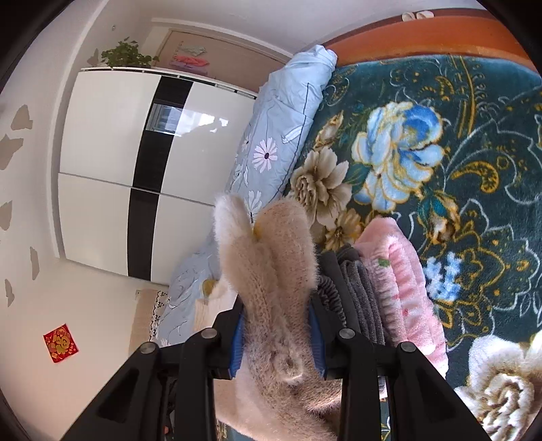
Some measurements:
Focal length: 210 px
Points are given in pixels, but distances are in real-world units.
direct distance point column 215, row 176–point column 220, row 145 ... 0.9 ft
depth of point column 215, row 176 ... 5.7 ft
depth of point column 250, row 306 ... 0.3 ft
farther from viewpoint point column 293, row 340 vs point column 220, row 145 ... point column 220, row 145
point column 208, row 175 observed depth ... 5.7 ft
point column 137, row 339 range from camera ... 4.4 ft
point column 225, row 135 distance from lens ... 5.2 ft
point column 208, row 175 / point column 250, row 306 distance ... 6.0 ft
